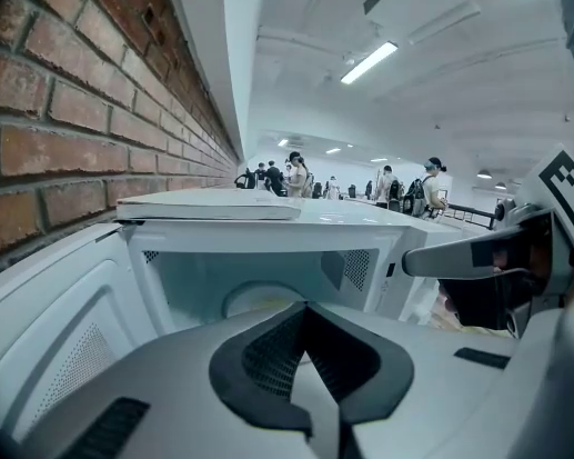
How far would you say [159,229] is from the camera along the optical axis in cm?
14.6

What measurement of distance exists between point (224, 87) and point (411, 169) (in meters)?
4.727

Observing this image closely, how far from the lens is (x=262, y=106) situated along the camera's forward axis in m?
2.750

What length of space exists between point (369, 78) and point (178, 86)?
3370 mm

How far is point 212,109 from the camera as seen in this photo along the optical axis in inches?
31.75

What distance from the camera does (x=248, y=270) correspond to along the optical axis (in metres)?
0.455

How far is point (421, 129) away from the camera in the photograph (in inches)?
112.97

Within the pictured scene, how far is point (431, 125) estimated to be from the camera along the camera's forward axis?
278.6cm

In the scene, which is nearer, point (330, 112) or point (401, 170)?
point (330, 112)

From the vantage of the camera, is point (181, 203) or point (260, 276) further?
point (260, 276)

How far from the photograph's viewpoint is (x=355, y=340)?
0.210 ft

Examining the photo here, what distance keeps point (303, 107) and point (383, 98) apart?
1.797 meters

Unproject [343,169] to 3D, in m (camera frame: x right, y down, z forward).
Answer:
(1.383, -1.478, 3.816)

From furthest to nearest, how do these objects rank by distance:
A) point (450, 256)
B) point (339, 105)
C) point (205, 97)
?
point (339, 105) > point (205, 97) > point (450, 256)

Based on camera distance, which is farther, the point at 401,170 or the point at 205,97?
the point at 401,170

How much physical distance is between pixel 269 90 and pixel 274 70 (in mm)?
436

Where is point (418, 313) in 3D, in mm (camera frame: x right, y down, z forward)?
(206, 140, 209)

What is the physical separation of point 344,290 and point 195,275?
0.326 meters

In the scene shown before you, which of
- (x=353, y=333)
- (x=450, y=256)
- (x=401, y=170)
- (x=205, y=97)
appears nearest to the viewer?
(x=353, y=333)

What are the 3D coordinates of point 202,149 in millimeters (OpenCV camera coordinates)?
(-436, -399, 761)

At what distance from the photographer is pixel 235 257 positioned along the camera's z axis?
0.449 meters

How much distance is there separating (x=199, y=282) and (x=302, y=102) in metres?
3.535

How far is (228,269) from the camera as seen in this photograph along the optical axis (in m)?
0.447
